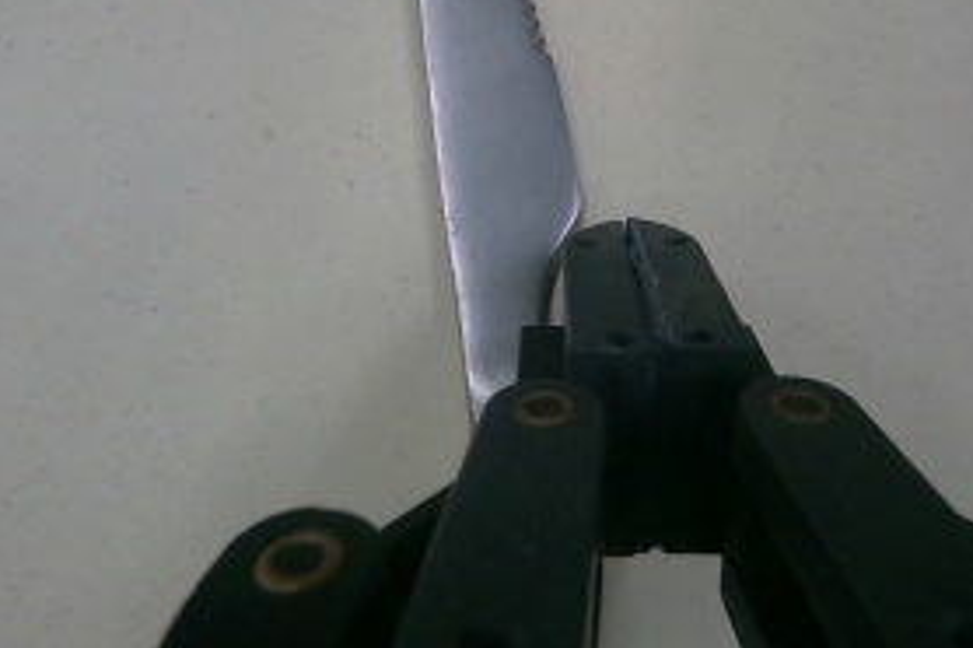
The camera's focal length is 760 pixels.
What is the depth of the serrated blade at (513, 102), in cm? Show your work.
True size ≈ 2.1 cm
Endpoints: (432, 114), (560, 96)
Apparent size = √((560 - 432)² + (114 - 96)²) = 129 px
Distance = focal length × true size / apparent size = 760 × 2.1 / 129 = 12.4 cm
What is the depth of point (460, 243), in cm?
11.6
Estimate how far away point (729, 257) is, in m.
0.124
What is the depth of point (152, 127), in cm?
11.6
